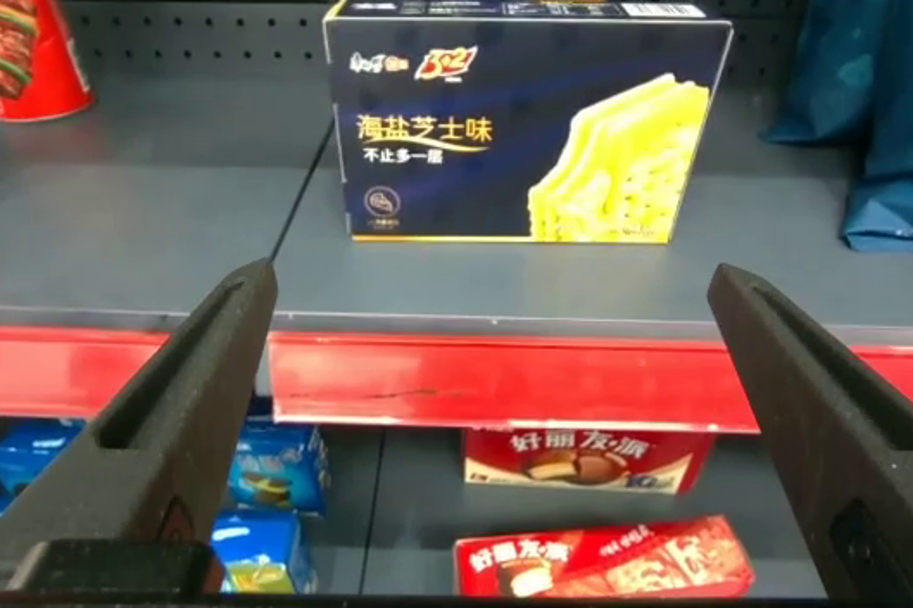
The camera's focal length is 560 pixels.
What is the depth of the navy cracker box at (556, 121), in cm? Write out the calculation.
Physical size ≈ 16.6 cm
Edge pixels: (336, 118), (703, 123)
Size in pixels = √((703 - 336)² + (123 - 118)²) = 367 px
Depth = focal length · physical size / size in pixels = 560 · 16.6 / 367 = 25.3 cm
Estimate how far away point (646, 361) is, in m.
0.242
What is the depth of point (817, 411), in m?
0.086
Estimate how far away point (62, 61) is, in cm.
39.3
